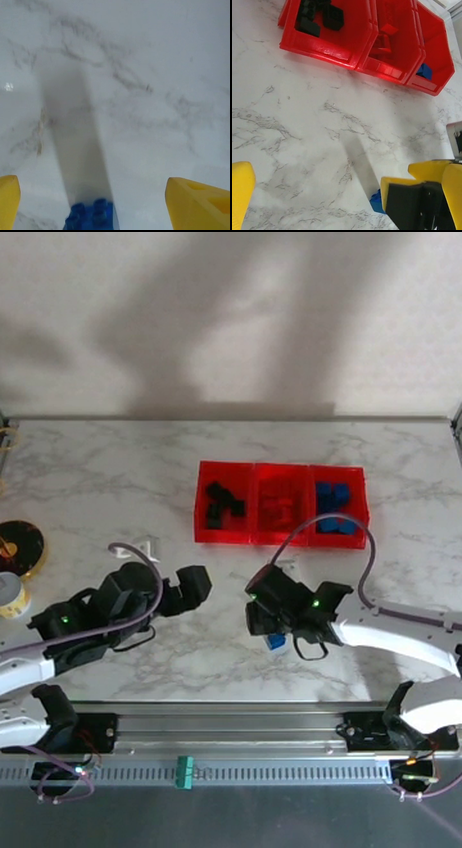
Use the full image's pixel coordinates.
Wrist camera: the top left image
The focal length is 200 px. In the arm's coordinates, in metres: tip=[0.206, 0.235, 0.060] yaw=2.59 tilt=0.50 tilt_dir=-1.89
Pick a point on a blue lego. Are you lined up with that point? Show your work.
Blue lego: at (91, 215)
Going straight down, the gripper lands at: (101, 164)
Error right in the image ≈ -0.003 m
Error up in the image ≈ -0.027 m
Image right, in the arm's axes = (cos(yaw), sin(yaw)) = (cos(2.59), sin(2.59)) = (-0.852, 0.524)
Image up, in the arm's axes = (-sin(yaw), cos(yaw)) = (-0.524, -0.852)
Move = error right × image right + error up × image up = -0.003 × (-0.852, 0.524) + (-0.027) × (-0.524, -0.852) = (0.017, 0.021) m
Target = tip + move = (0.206, 0.235) + (0.017, 0.021) = (0.223, 0.256) m
Distance to move = √(0.017² + 0.021²) = 0.027 m
Lined up (within 0.02 m)? 0.027 ≥ 0.02, so no
